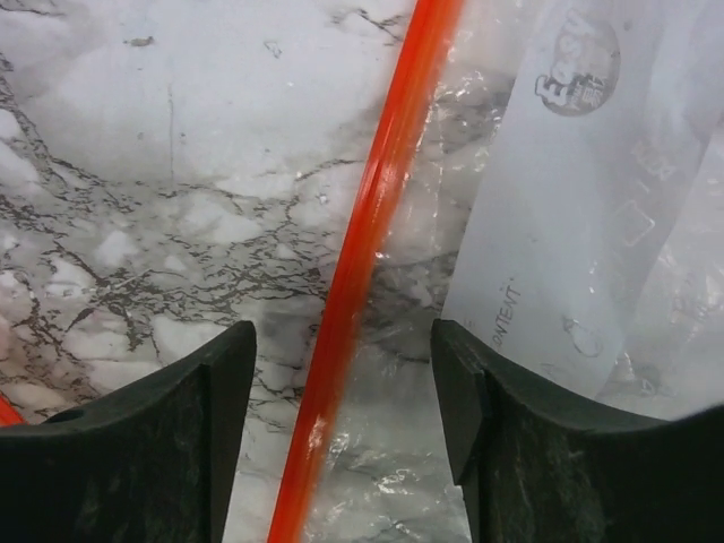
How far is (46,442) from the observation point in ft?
0.162

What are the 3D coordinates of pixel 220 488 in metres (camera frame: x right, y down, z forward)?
(-0.036, 0.053, 0.109)

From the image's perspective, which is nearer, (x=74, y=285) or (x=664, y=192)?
(x=664, y=192)

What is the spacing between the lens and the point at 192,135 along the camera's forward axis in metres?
0.150

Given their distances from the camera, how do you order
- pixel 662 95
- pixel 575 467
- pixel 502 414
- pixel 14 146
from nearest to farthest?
pixel 575 467 → pixel 502 414 → pixel 662 95 → pixel 14 146

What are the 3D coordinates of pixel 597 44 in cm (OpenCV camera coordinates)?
(7.0, -6.8, 13.1)

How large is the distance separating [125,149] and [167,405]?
110mm

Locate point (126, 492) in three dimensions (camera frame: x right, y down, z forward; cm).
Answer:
(-3.6, 3.3, 6.6)

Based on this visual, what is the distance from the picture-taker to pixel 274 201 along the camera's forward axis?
5.94 inches

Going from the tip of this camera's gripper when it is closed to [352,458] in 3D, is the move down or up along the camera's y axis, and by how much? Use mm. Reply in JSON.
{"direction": "down", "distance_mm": 50}

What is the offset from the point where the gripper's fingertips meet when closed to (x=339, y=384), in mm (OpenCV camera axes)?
(-2, 21, 9)

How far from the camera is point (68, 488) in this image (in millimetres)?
55

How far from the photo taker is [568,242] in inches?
5.56

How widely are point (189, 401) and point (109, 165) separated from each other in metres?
0.106

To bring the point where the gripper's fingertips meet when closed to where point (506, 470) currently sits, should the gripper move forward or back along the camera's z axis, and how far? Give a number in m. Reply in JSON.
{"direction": "back", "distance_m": 0.071}

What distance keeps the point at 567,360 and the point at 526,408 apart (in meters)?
0.084

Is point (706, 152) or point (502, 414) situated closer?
point (502, 414)

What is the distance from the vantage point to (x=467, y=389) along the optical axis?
0.339ft

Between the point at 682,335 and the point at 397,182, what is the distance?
0.104 meters

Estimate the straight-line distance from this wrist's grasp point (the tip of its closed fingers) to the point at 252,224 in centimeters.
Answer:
4.7

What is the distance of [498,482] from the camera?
8.3cm

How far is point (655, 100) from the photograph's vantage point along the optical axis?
132 millimetres

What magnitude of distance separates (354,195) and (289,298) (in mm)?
42

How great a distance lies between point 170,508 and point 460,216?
111 millimetres

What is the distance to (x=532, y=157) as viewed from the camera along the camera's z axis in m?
0.138

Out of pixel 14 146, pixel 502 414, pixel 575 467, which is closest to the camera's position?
pixel 575 467
